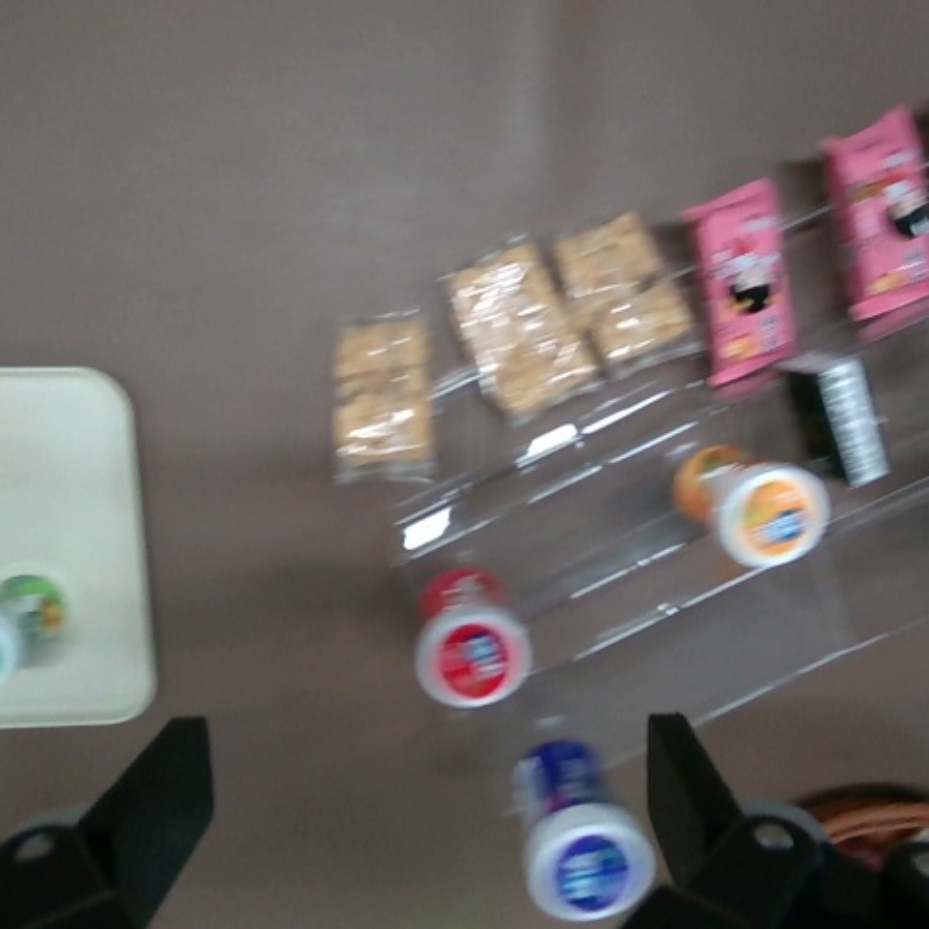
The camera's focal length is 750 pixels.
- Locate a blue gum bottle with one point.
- (587, 835)
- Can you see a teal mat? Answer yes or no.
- No.
